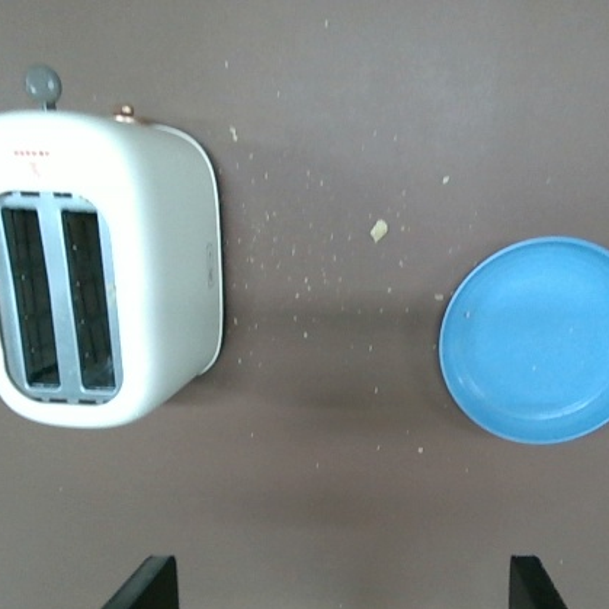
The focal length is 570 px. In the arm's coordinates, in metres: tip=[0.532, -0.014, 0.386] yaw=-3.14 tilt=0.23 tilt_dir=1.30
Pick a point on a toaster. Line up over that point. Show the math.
Toaster: at (90, 217)
Where the gripper would land: (395, 293)
Offset right in the image ~ -0.215 m
Offset up in the image ~ 0.084 m
Image right, in the arm's axes = (cos(yaw), sin(yaw)) = (cos(-3.14), sin(-3.14)) = (-1.000, -0.002)
Image up, in the arm's axes = (-sin(yaw), cos(yaw)) = (0.002, -1.000)
Move = offset right * image right + offset up * image up = -0.215 * (-1.000, -0.002) + 0.084 * (0.002, -1.000) = (0.215, -0.084) m
Goal = tip + move = (0.532, -0.014) + (0.215, -0.084) = (0.747, -0.098) m
Distance to move = sqrt(0.215**2 + (-0.084)**2) = 0.231 m
Lined up already (within 0.02 m)? 0.231 >= 0.02, so no
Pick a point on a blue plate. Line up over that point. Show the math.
Blue plate: at (545, 348)
Where the gripper would land: (395, 293)
Offset right in the image ~ 0.143 m
Offset up in the image ~ -0.053 m
Image right, in the arm's axes = (cos(yaw), sin(yaw)) = (cos(-3.14), sin(-3.14)) = (-1.000, -0.002)
Image up, in the arm's axes = (-sin(yaw), cos(yaw)) = (0.002, -1.000)
Move = offset right * image right + offset up * image up = 0.143 * (-1.000, -0.002) + (-0.053) * (0.002, -1.000) = (-0.143, 0.053) m
Goal = tip + move = (0.532, -0.014) + (-0.143, 0.053) = (0.389, 0.039) m
Distance to move = sqrt((-0.143)**2 + 0.053**2) = 0.153 m
Lined up already (within 0.02 m)? 0.153 >= 0.02, so no
